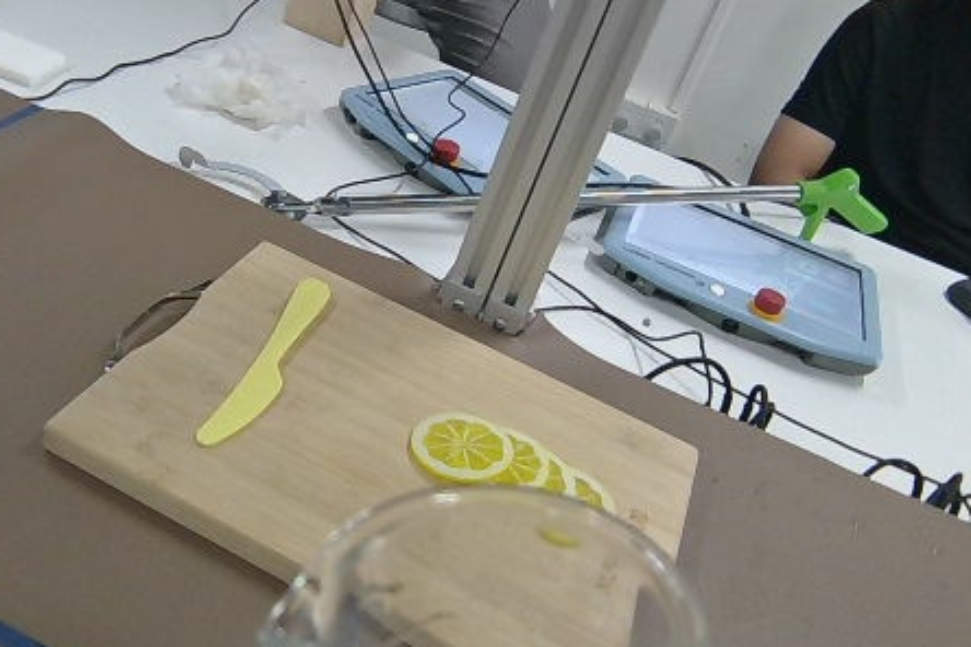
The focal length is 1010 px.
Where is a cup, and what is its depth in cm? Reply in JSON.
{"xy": [477, 632], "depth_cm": 18.3}
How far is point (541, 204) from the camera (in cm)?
67.2
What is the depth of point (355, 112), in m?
1.16
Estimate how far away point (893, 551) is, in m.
0.65
